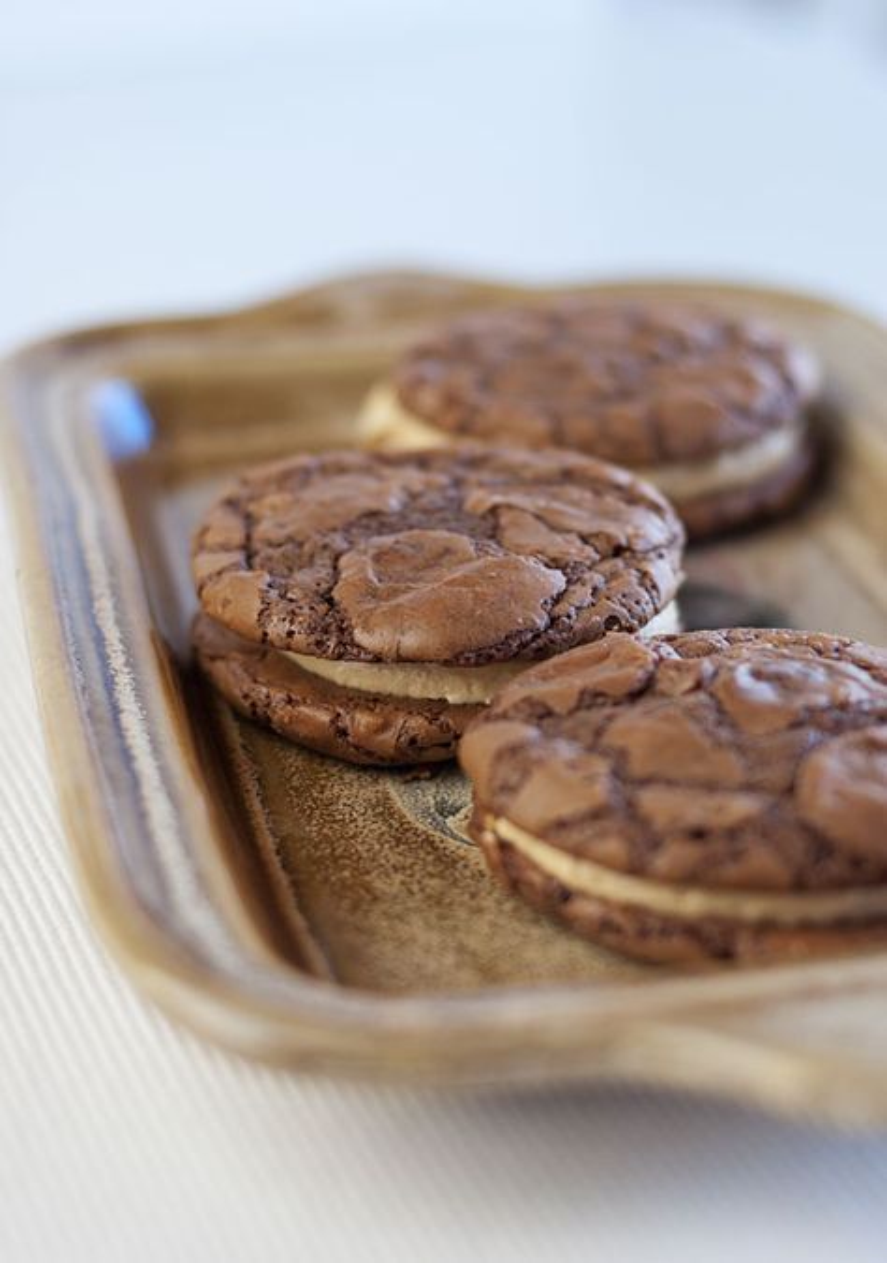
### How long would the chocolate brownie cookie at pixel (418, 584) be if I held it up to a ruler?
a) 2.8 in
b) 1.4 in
a

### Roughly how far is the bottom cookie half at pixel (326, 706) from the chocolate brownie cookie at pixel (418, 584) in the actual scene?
0.8 in

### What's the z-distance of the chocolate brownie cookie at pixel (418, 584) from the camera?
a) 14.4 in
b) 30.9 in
a

